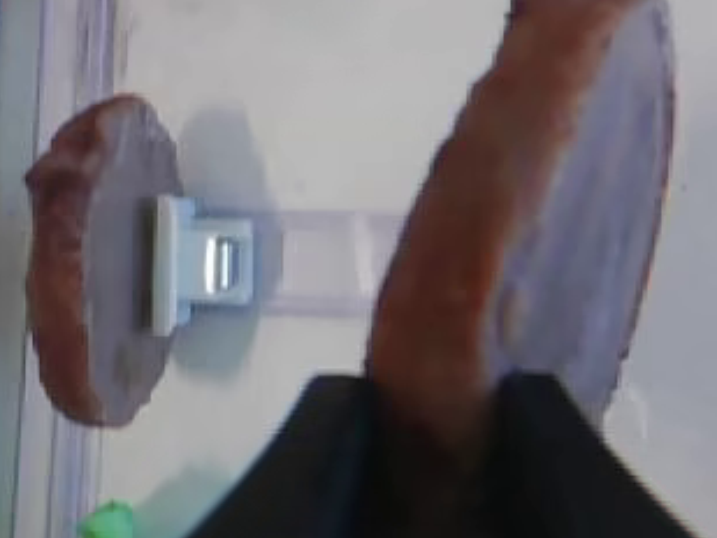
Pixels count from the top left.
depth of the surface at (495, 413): 11.2 centimetres
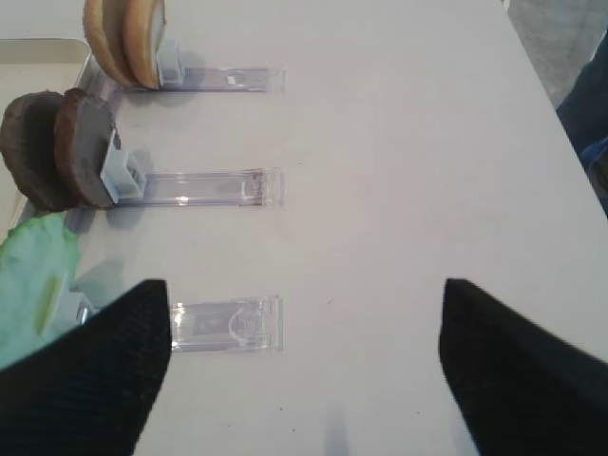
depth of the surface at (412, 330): 32.9 centimetres
